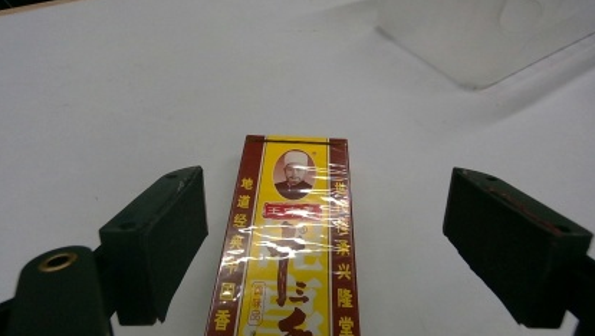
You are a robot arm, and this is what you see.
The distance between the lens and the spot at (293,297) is 0.121 meters.
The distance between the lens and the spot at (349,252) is 0.136 meters.
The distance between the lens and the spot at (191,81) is 0.253 meters.
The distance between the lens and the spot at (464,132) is 0.221 meters.
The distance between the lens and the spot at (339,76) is 0.259 meters.
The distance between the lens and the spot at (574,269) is 0.064 meters.
